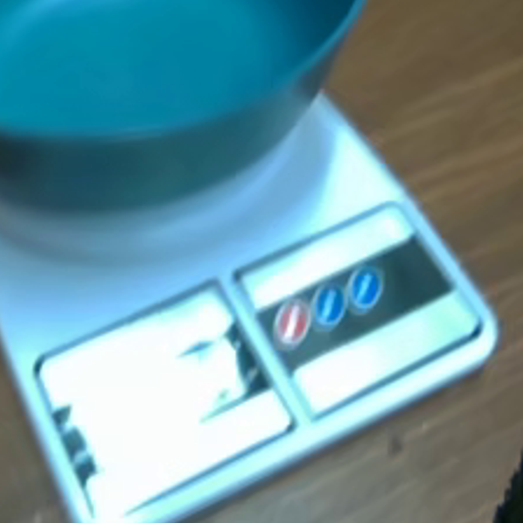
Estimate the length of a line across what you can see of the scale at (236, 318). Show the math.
Real span ~ 15.3 cm
Edges: (7, 357), (402, 187)
Span in pixels = sqrt((402 - 7)**2 + (357 - 187)**2) = 430 px
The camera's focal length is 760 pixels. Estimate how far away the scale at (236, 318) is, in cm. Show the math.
Distance from the camera = focal length * real span / span in pixels = 760 * 15.3 / 430 = 27.0 cm
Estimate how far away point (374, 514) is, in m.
0.237
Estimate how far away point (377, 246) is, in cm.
26.9
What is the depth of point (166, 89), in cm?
29.4
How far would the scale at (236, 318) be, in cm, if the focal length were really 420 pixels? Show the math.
Distance from the camera = focal length * real span / span in pixels = 420 * 15.3 / 430 = 14.9 cm
